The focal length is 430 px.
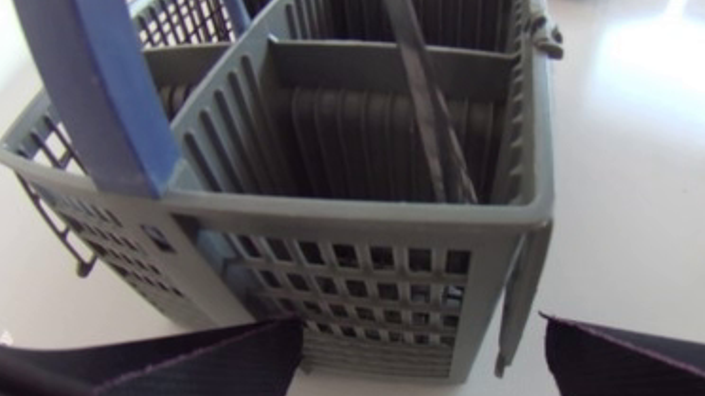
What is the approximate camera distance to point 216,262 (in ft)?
0.321

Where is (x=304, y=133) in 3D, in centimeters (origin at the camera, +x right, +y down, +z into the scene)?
(-1.8, -2.3, 15.5)

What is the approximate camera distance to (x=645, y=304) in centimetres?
15.9

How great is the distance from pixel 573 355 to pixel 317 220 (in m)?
0.064

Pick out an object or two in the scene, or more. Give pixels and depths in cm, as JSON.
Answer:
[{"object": "basket", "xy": [383, 277], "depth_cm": 8.7}]

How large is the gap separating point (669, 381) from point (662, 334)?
0.142 m

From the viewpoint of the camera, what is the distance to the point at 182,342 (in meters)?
0.068

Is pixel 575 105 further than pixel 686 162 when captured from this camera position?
Yes

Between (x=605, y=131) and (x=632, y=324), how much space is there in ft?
0.418

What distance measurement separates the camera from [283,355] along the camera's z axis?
0.317ft

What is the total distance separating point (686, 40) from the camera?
0.292 metres

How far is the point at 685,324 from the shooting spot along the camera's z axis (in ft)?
0.484

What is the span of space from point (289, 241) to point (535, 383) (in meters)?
0.124

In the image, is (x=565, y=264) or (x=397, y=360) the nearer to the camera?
(x=397, y=360)

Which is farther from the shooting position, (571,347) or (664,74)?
(664,74)

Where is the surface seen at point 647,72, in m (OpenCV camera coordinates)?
(0.220, -0.100, 0.262)

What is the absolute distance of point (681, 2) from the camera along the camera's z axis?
34.3cm

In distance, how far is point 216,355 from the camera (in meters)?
0.069
